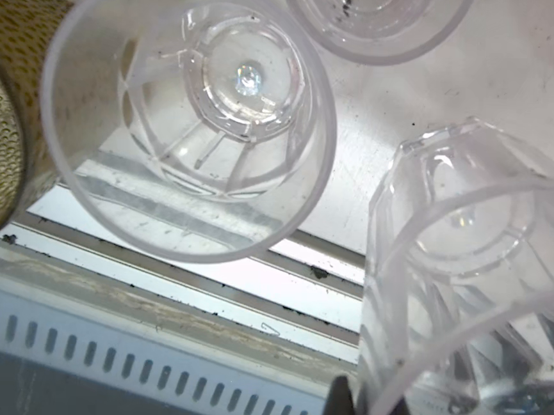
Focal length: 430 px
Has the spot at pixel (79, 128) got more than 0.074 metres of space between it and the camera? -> Yes.
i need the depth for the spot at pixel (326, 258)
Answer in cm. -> 24.8 centimetres, roughly.
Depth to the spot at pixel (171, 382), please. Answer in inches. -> Somewhere near 11.5 inches.
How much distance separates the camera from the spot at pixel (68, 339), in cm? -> About 28.7 centimetres.
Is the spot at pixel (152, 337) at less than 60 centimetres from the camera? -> Yes.
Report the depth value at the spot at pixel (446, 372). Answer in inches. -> I'd estimate 7.4 inches.
